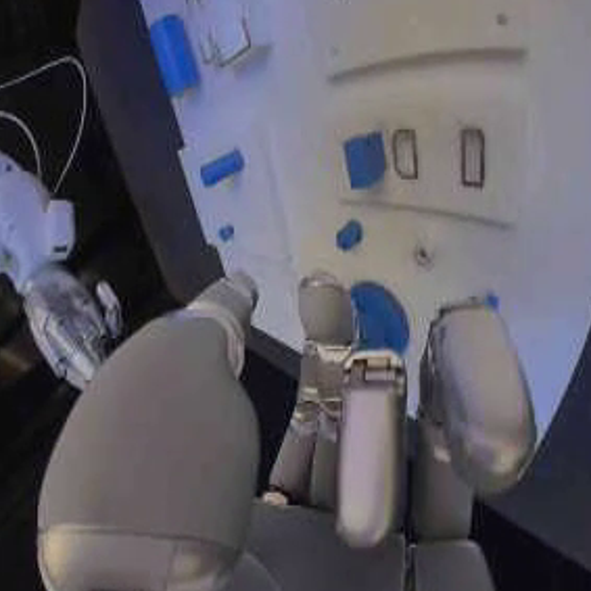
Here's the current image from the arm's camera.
Input: Find a small blue block and give the pixel.
Output: (x=366, y=159)
Input: I want to know how far the surface at (x=297, y=143) is from the camera. I need it in cm.
Output: 20.4 cm
Input: From where this photo was taken, how far away is the surface at (x=174, y=132)? I need it in cm.
Output: 31.2 cm
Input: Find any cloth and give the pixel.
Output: not in the image
